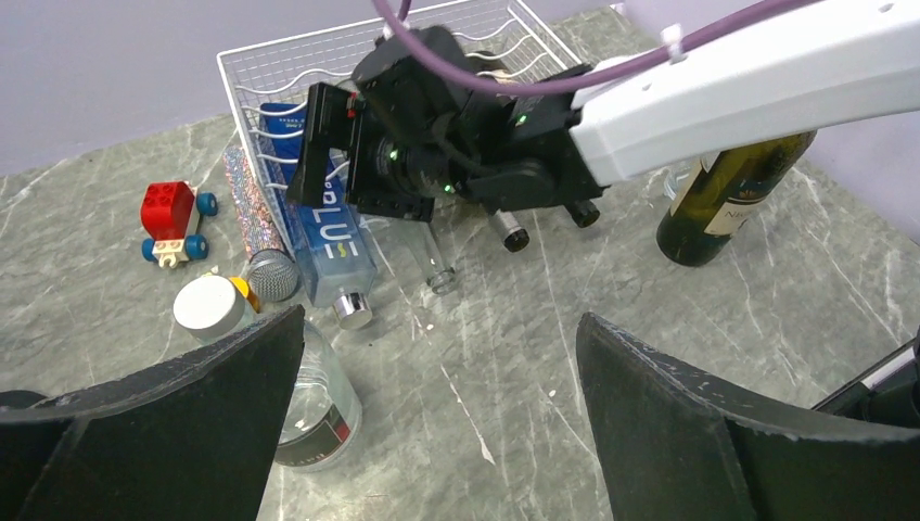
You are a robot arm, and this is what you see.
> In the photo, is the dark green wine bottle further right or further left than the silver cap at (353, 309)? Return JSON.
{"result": "right"}
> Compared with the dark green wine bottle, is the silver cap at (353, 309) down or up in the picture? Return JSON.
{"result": "down"}
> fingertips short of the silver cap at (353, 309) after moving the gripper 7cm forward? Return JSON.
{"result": true}
